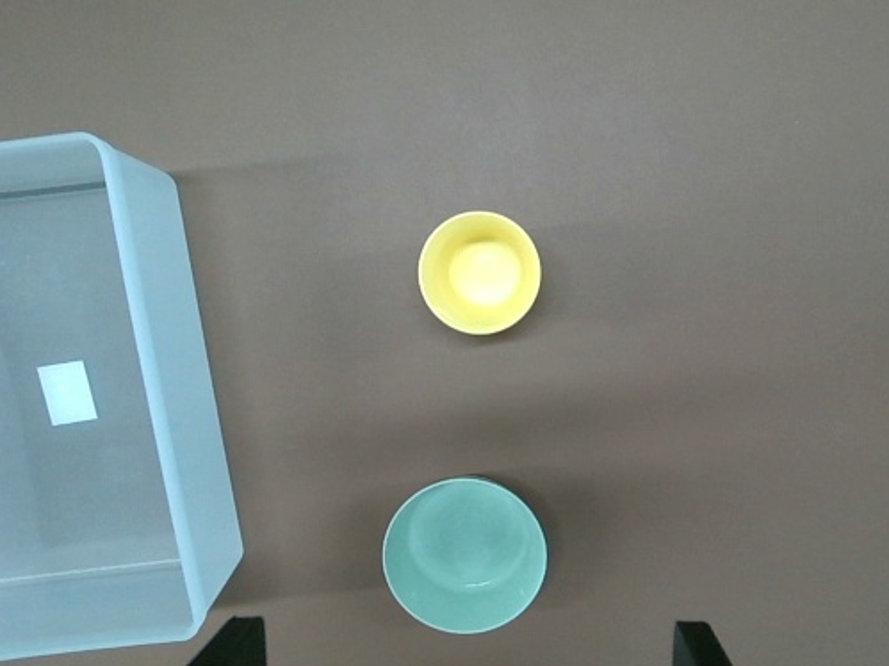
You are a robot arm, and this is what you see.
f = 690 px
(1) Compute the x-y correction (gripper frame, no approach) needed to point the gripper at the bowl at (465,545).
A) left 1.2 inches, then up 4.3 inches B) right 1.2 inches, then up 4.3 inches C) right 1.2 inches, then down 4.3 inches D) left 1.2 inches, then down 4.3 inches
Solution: D
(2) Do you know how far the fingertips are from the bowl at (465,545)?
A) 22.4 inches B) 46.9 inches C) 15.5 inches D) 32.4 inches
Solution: C
